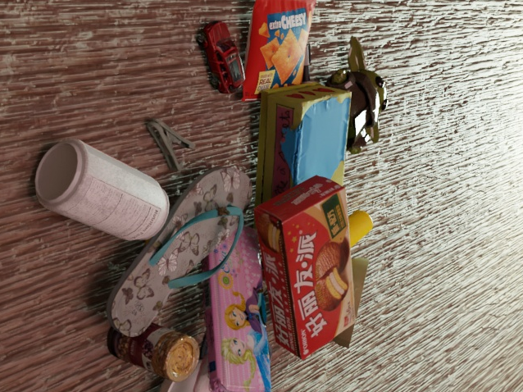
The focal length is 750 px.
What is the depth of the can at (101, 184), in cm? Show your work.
Endpoints: (39, 162), (163, 224)
True size: about 15.1 cm
Apparent size = sqrt((163 - 39)^2 + (224 - 162)^2) = 139 px
Distance from the camera = focal length * true size / apparent size = 750 * 15.1 / 139 = 81.5 cm
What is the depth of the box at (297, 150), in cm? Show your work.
Endpoints: (276, 87), (276, 196)
True size: about 15.4 cm
Apparent size = 196 - 87 = 109 px
Distance from the camera = focal length * true size / apparent size = 750 * 15.4 / 109 = 106.0 cm
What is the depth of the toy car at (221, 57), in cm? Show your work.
Endpoints: (210, 22), (234, 92)
True size: about 9.4 cm
Apparent size = sqrt((234 - 210)^2 + (92 - 22)^2) = 74 px
Distance from the camera = focal length * true size / apparent size = 750 * 9.4 / 74 = 95.3 cm
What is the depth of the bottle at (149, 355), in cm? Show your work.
Endpoints: (107, 333), (197, 364)
True size: about 11.4 cm
Apparent size = sqrt((197 - 107)^2 + (364 - 333)^2) = 95 px
Distance from the camera = focal length * true size / apparent size = 750 * 11.4 / 95 = 90.0 cm
